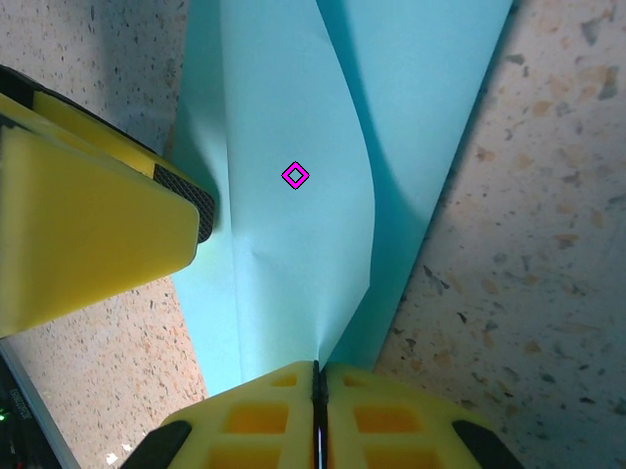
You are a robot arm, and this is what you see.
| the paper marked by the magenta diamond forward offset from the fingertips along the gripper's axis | 0.022 m |
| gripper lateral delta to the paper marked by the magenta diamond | left: 0.006 m |
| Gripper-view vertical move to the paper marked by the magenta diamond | up |
